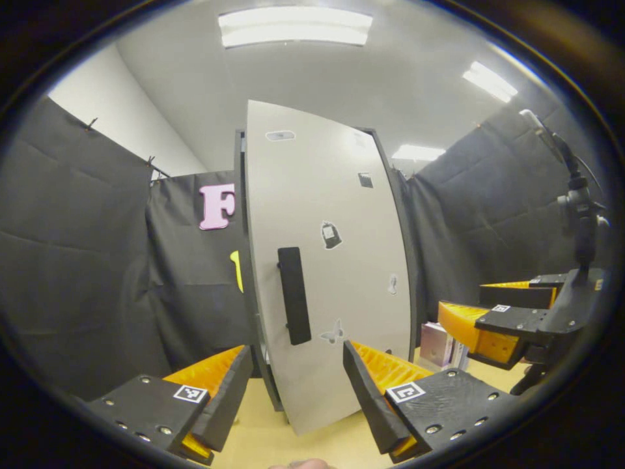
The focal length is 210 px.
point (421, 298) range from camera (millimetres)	1121
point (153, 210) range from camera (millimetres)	1061
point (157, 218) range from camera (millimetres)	1054
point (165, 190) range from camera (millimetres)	1156
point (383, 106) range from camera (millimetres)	1845
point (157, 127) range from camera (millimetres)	1513
